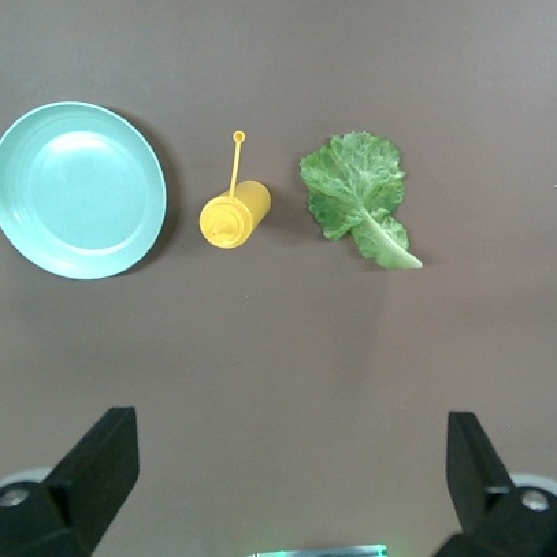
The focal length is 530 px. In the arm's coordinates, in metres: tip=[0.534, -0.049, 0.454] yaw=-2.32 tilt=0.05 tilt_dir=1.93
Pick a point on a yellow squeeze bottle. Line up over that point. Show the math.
Yellow squeeze bottle: at (233, 215)
Spot straight below the gripper: (327, 219)
Error right in the image ≈ -0.079 m
Error up in the image ≈ 0.025 m
Image right, in the arm's axes = (cos(yaw), sin(yaw)) = (cos(-2.32), sin(-2.32)) = (-0.681, -0.732)
Image up, in the arm's axes = (-sin(yaw), cos(yaw)) = (0.732, -0.681)
Move = error right × image right + error up × image up = -0.079 × (-0.681, -0.732) + 0.025 × (0.732, -0.681) = (0.072, 0.041) m
New position = tip + move = (0.534, -0.049) + (0.072, 0.041) = (0.606, -0.008) m
Length of the move = √(0.072² + 0.041²) = 0.083 m
Lined up already (within 0.02 m)? 0.083 ≥ 0.02, so no
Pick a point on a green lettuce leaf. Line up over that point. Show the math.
Green lettuce leaf: at (353, 179)
Spot straight below the gripper: (327, 219)
Error right in the image ≈ 0.030 m
Error up in the image ≈ 0.046 m
Image right, in the arm's axes = (cos(yaw), sin(yaw)) = (cos(-2.32), sin(-2.32)) = (-0.681, -0.732)
Image up, in the arm's axes = (-sin(yaw), cos(yaw)) = (0.732, -0.681)
Move = error right × image right + error up × image up = 0.030 × (-0.681, -0.732) + 0.046 × (0.732, -0.681) = (0.013, -0.053) m
New position = tip + move = (0.534, -0.049) + (0.013, -0.053) = (0.547, -0.102) m
Length of the move = √(0.013² + (-0.053)²) = 0.055 m
Lined up already (within 0.02 m)? 0.055 ≥ 0.02, so no
